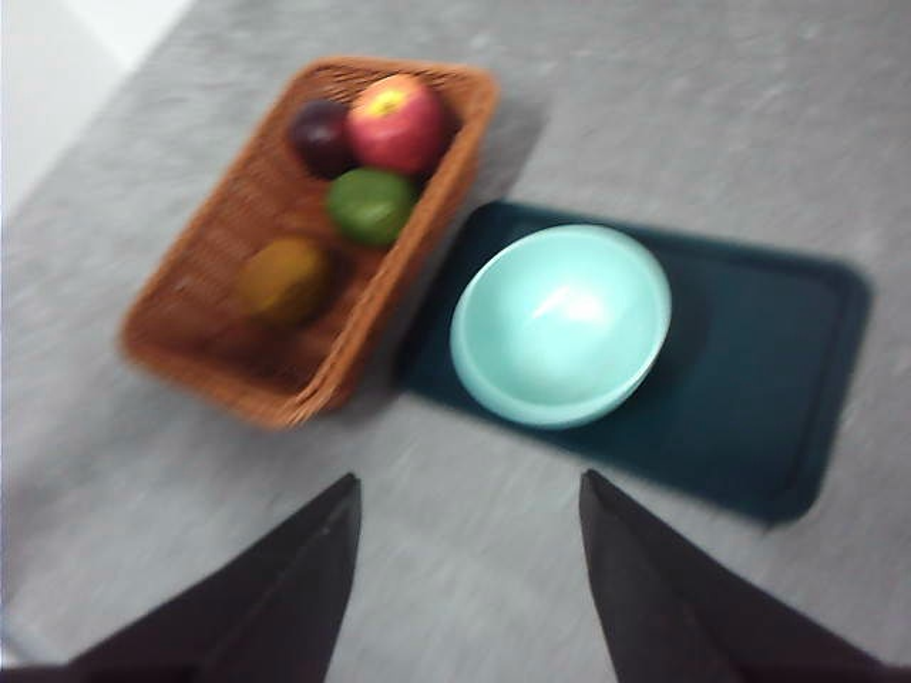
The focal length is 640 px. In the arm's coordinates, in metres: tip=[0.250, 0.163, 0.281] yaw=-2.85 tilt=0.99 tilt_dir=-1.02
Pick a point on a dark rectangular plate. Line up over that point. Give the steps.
Dark rectangular plate: pixel (729, 423)
Going straight down, the gripper lands at: (645, 657)
Offset right in the image ≈ 0.063 m
Offset up in the image ≈ 0.117 m
Image right, in the arm's axes = (cos(yaw), sin(yaw)) = (cos(-2.85), sin(-2.85)) = (-0.958, -0.287)
Image up, in the arm's axes = (-sin(yaw), cos(yaw)) = (0.287, -0.958)
Move = offset right × image right + offset up × image up = 0.063 × (-0.958, -0.287) + 0.117 × (0.287, -0.958) = (-0.027, -0.130) m
Target = tip + move = (0.250, 0.163) + (-0.027, -0.130) = (0.223, 0.033) m
Length of the move = √((-0.027)² + (-0.130)²) = 0.133 m
Lined up before moving (within 0.02 m)? 0.133 ≥ 0.02, so no
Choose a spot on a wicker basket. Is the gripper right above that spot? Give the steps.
Wicker basket: pixel (188, 330)
Going straight down, the gripper lands at: (645, 657)
Offset right in the image ≈ -0.307 m
Offset up in the image ≈ 0.232 m
Image right, in the arm's axes = (cos(yaw), sin(yaw)) = (cos(-2.85), sin(-2.85)) = (-0.958, -0.287)
Image up, in the arm's axes = (-sin(yaw), cos(yaw)) = (0.287, -0.958)
Move = offset right × image right + offset up × image up = -0.307 × (-0.958, -0.287) + 0.232 × (0.287, -0.958) = (0.361, -0.134) m
Target = tip + move = (0.250, 0.163) + (0.361, -0.134) = (0.611, 0.029) m
Length of the move = √(0.361² + (-0.134)²) = 0.385 m
Lined up (within 0.02 m)? 0.385 ≥ 0.02, so no
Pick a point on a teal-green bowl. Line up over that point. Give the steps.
Teal-green bowl: pixel (561, 320)
Going straight down, the gripper lands at: (645, 657)
Offset right in the image ≈ -0.023 m
Offset up in the image ≈ 0.197 m
Image right, in the arm's axes = (cos(yaw), sin(yaw)) = (cos(-2.85), sin(-2.85)) = (-0.958, -0.287)
Image up, in the arm's axes = (-sin(yaw), cos(yaw)) = (0.287, -0.958)
Move = offset right × image right + offset up × image up = -0.023 × (-0.958, -0.287) + 0.197 × (0.287, -0.958) = (0.079, -0.182) m
Target = tip + move = (0.250, 0.163) + (0.079, -0.182) = (0.329, -0.019) m
Length of the move = √(0.079² + (-0.182)²) = 0.198 m
Lined up before moving (within 0.02 m)? 0.198 ≥ 0.02, so no
